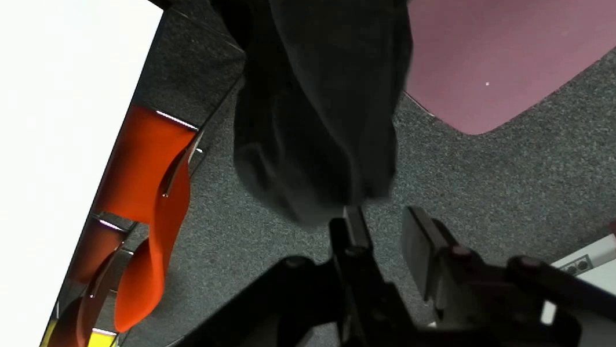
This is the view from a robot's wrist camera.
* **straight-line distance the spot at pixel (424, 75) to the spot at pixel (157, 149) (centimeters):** 65.6
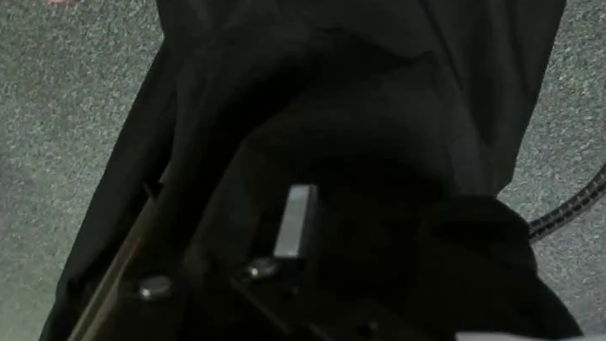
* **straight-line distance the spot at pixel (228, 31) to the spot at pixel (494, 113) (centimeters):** 17.8
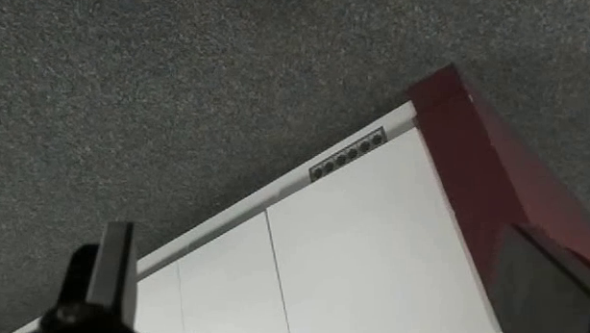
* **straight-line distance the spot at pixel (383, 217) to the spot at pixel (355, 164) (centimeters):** 23.6
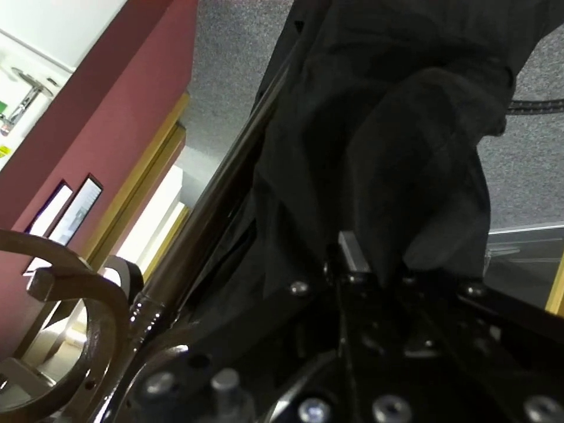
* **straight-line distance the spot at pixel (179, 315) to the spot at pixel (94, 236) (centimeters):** 314.1
